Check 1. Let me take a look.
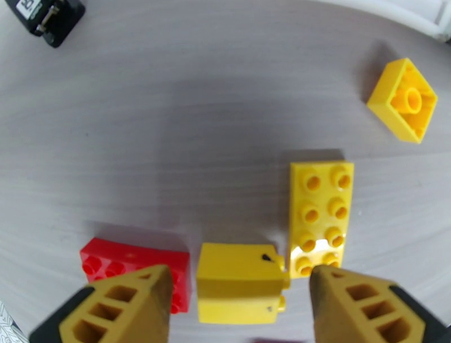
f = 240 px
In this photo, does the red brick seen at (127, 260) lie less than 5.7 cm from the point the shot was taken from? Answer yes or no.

no

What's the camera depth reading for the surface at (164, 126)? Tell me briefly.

Estimated at 10.9 cm.

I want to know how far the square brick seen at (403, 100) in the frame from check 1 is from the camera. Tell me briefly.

9.1 cm.

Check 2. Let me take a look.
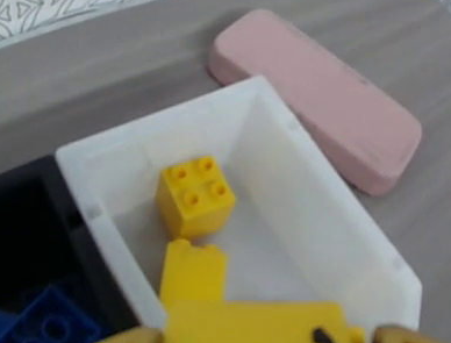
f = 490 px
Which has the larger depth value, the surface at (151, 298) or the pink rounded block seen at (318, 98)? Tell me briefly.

The pink rounded block seen at (318, 98).

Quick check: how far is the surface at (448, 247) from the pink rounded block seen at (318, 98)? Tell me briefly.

Close to 14.7 cm.

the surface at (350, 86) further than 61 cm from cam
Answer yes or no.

no

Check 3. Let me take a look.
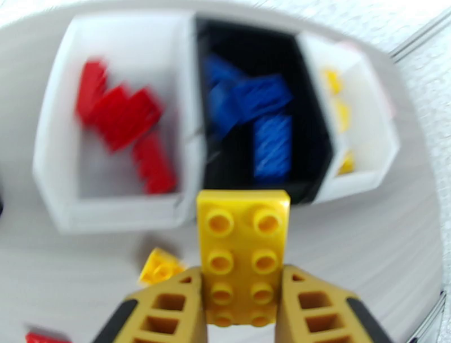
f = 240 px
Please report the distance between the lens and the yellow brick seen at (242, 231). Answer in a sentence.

It's roughly 7.5 cm from the lens.

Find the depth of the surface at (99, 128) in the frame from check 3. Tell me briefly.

Looks like 17.9 cm.

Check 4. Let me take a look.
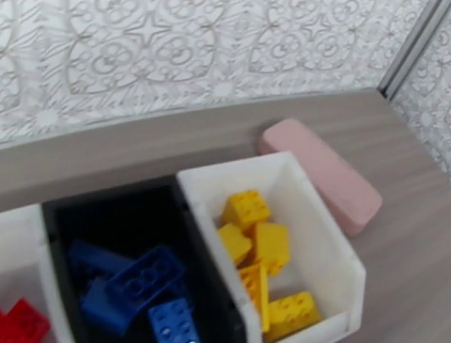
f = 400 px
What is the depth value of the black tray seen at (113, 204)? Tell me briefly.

Estimated at 31.1 cm.

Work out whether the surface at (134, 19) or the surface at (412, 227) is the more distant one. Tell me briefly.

the surface at (412, 227)

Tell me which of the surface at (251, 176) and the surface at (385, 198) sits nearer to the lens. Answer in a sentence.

It looks like the surface at (251, 176) is nearer.

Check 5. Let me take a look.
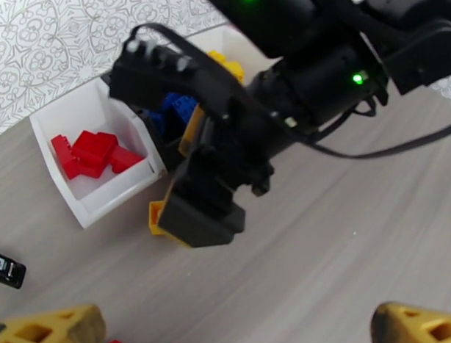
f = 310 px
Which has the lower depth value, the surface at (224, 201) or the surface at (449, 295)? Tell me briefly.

The surface at (224, 201), I think.

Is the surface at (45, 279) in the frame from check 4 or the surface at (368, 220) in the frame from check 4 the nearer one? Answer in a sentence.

The surface at (45, 279) in the frame from check 4 sits closer.

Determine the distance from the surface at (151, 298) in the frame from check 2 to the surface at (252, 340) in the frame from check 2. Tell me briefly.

Roughly 11.1 cm in a straight line.

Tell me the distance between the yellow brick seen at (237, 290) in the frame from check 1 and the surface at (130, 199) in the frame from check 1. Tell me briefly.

Around 7.1 cm, point to point.

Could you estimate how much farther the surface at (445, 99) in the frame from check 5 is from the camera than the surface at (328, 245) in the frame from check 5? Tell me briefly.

By about 19.9 cm.

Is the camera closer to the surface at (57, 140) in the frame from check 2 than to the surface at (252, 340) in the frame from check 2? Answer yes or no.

no

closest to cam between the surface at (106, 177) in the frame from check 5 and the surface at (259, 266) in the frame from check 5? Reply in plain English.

Looks like the surface at (259, 266) in the frame from check 5.

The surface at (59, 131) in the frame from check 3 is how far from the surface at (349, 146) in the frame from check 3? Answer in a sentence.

It's about 34.6 cm.

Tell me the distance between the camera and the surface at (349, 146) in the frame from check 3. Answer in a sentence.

The depth is 31.0 cm.

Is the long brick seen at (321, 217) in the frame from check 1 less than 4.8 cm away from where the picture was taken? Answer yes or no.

no

